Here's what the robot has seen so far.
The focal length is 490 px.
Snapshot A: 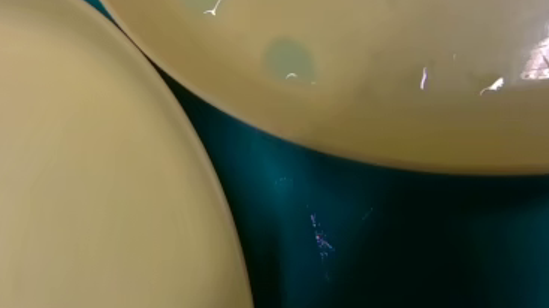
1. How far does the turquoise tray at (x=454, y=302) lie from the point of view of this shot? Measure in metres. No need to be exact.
Its depth is about 0.10m.
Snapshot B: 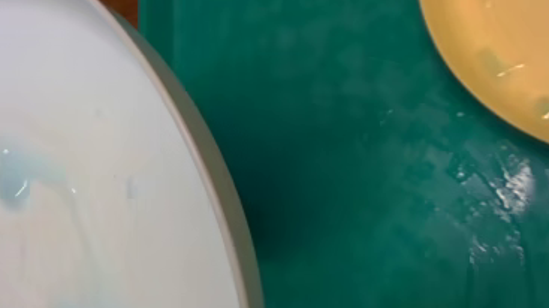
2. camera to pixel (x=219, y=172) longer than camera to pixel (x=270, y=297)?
no
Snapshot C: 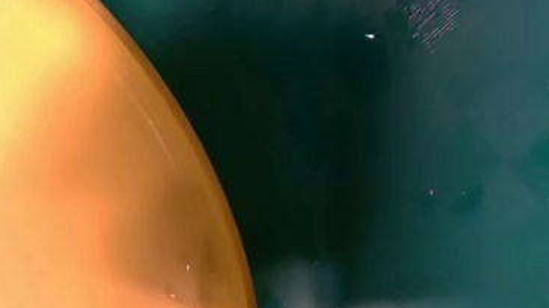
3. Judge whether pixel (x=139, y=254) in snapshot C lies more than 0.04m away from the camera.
yes
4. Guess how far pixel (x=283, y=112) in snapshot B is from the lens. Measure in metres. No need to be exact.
Somewhere near 0.26m.
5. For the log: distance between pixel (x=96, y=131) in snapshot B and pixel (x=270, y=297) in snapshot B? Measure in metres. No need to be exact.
About 0.15m apart.
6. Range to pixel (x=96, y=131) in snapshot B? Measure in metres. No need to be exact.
It's roughly 0.12m from the lens.
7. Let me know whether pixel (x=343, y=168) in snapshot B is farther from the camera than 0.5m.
no
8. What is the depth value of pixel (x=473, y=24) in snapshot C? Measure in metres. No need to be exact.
Somewhere near 0.09m.
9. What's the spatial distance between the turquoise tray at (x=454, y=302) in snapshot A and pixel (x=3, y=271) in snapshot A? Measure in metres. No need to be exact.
Approximately 0.11m.
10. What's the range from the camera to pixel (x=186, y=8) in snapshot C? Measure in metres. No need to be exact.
Maybe 0.10m.
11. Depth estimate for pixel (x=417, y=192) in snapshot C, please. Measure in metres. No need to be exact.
Roughly 0.10m from the viewpoint.
